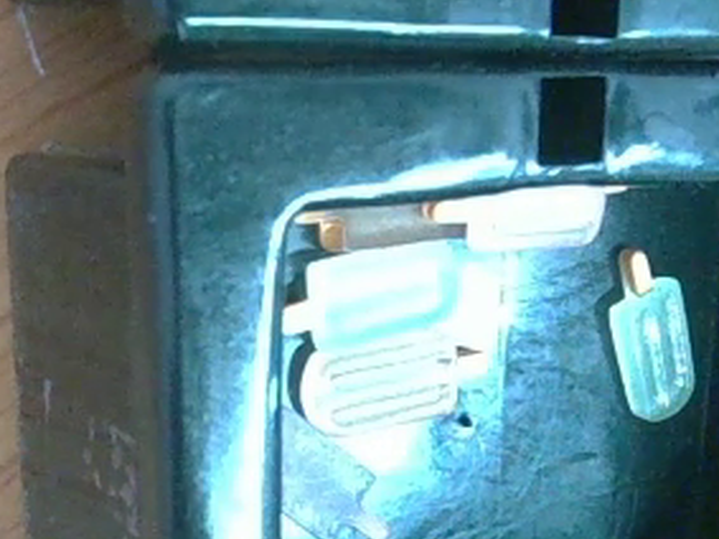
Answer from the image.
Compared with the point at (x=329, y=75), is the point at (x=6, y=125) closer to the camera?
[A] No
[B] Yes
Answer:
A
Compared with the point at (x=166, y=108), is the point at (x=458, y=270) closer to the camera?
[A] Yes
[B] No
Answer:
B
Compared with the point at (x=476, y=90), is the point at (x=29, y=138) closer to the camera?
[A] Yes
[B] No
Answer:
B
